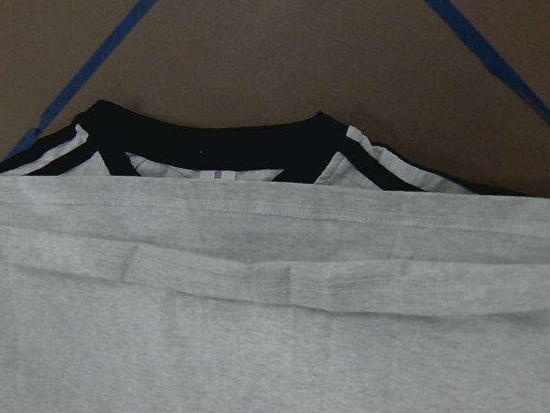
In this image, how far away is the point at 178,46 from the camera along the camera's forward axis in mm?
283

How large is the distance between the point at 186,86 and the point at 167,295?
0.148m

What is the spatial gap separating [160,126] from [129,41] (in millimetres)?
66

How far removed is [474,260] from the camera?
0.241 meters

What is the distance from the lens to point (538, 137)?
0.233m

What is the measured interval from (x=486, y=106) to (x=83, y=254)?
29.1 cm

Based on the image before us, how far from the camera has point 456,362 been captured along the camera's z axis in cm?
24.6

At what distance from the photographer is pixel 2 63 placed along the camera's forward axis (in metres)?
0.320

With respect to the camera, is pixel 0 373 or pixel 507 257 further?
pixel 0 373

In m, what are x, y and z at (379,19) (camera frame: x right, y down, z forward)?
(0.064, -0.115, 0.249)

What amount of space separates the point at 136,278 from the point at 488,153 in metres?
0.248

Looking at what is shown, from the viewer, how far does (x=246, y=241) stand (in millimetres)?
275

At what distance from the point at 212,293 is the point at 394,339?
122 millimetres

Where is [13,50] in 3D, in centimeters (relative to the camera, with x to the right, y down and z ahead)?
(-20.5, -12.2, 31.7)

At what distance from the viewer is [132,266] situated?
0.293 metres

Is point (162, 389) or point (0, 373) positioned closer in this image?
point (162, 389)

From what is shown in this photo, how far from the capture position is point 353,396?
0.850ft

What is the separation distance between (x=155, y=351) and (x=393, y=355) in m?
0.166

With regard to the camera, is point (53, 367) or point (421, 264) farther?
point (53, 367)

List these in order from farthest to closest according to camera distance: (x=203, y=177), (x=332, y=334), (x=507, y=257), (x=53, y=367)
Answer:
(x=53, y=367)
(x=203, y=177)
(x=332, y=334)
(x=507, y=257)

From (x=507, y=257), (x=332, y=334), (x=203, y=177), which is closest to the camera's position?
(x=507, y=257)

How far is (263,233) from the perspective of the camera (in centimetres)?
27.1

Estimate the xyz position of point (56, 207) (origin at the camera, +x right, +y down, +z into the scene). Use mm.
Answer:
(-167, 1, 310)
